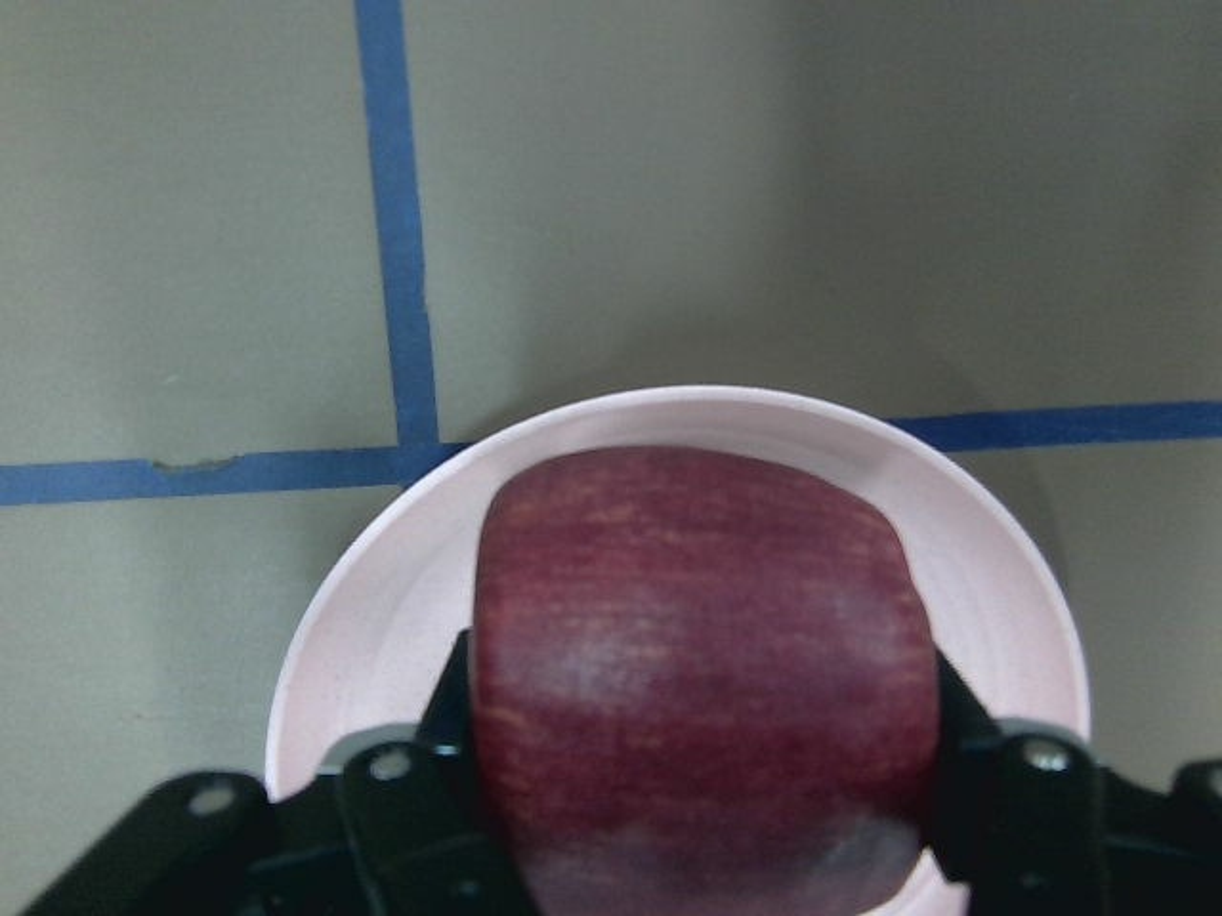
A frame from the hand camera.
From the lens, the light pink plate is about 21.3 centimeters away.
